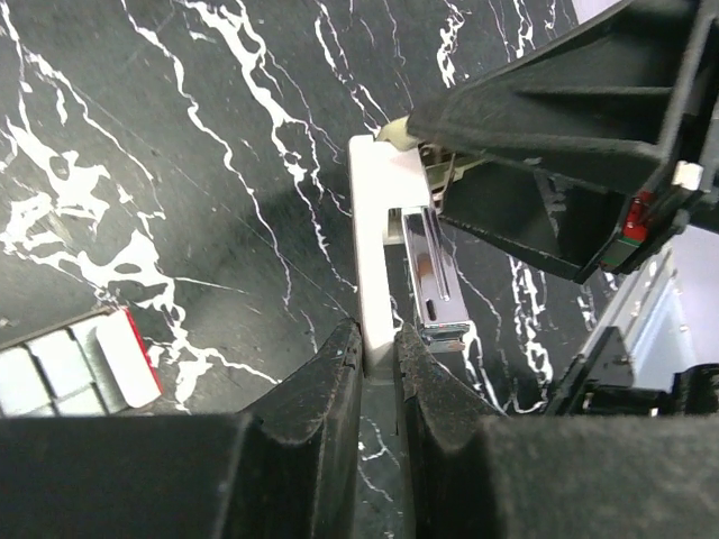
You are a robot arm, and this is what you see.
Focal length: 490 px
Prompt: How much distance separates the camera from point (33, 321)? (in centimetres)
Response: approx. 17.2 cm

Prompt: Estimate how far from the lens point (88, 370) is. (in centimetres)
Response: approx. 17.0 cm

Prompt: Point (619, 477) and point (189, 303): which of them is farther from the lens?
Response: point (189, 303)

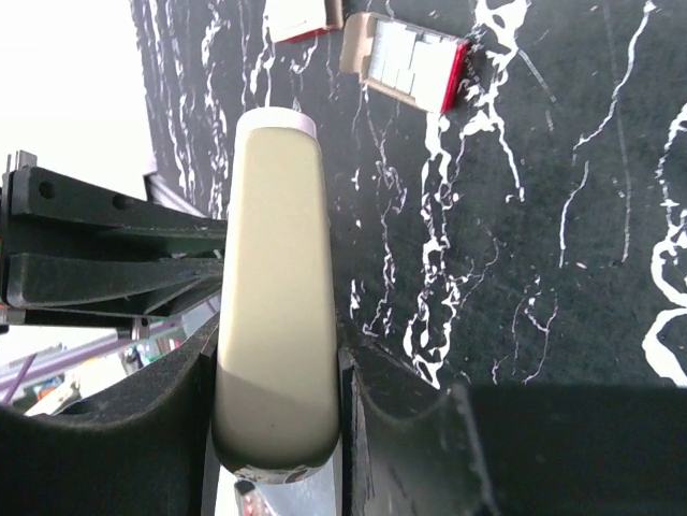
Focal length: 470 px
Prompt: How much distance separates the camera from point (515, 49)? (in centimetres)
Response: approx. 23.2 cm

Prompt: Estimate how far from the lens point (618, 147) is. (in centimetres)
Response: approx. 20.9 cm

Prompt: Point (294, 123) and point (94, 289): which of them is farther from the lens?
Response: point (94, 289)

